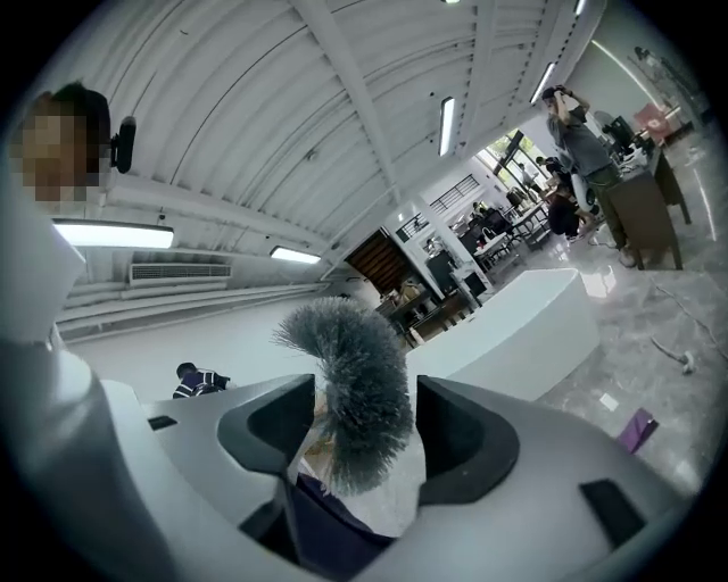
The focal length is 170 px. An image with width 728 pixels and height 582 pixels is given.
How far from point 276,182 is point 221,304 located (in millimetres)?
2051

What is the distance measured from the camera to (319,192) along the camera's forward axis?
7.097 feet

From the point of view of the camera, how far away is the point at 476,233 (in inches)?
128.69

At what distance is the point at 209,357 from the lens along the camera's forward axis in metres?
1.825

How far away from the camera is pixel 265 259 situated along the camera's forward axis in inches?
97.24

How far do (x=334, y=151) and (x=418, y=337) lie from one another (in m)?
2.293

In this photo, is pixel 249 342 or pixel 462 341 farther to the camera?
pixel 249 342

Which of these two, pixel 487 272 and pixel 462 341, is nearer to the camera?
pixel 462 341

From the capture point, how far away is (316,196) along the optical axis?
219.7cm

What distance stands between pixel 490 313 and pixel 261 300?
139.39 inches

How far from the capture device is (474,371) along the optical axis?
798mm

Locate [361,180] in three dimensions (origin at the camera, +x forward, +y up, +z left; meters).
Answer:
(2.416, 1.753, 0.068)

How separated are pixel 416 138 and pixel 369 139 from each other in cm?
100.1

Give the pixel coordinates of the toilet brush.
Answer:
[358,387]

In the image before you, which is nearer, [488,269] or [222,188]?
[222,188]

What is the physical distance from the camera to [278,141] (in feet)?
3.998

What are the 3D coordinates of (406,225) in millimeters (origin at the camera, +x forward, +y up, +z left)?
(4298, 1750, -1083)

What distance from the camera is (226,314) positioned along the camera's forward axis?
2.385 m
